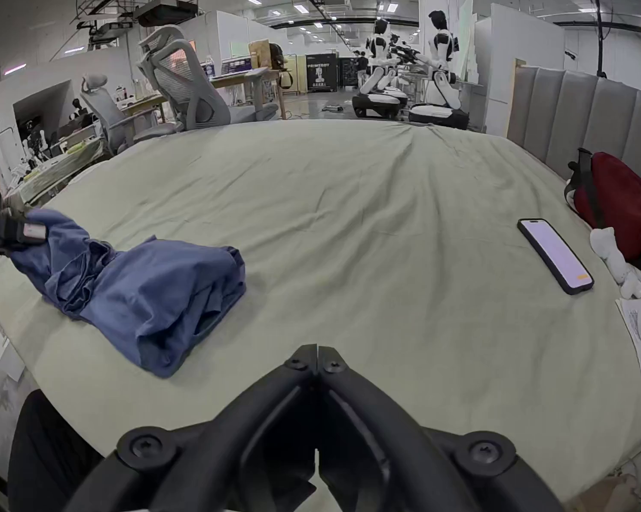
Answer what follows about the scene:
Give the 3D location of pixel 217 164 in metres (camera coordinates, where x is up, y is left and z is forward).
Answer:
(0.230, 0.264, 0.562)

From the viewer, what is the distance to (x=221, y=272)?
226 mm

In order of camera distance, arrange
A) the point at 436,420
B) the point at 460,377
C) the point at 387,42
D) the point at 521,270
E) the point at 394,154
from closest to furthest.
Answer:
the point at 436,420 → the point at 460,377 → the point at 521,270 → the point at 394,154 → the point at 387,42

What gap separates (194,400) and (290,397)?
152 millimetres

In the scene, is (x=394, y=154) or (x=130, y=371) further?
(x=394, y=154)

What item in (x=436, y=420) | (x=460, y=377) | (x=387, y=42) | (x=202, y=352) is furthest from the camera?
(x=387, y=42)

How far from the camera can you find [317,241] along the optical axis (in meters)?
0.314

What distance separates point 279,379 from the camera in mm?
81

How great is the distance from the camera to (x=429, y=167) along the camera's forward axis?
491mm

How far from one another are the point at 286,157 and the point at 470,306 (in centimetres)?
50.5

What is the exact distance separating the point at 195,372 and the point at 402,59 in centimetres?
366.6

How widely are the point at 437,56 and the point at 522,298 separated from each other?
9.263ft

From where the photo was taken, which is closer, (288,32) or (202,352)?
(202,352)

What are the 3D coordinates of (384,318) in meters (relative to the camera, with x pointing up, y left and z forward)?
(-0.060, -0.061, 0.225)

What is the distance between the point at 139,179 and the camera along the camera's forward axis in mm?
555

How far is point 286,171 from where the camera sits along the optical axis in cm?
49.2

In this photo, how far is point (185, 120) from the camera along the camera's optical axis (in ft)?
3.359

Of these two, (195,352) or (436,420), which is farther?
(195,352)

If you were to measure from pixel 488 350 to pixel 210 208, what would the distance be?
0.438m

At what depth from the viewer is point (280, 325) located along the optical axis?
8.84 inches

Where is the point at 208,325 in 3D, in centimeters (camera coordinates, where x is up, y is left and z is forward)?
(-6.9, 10.9, 21.8)

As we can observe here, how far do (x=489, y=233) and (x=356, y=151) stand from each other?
0.387 meters

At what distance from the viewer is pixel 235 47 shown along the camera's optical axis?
4.961 meters
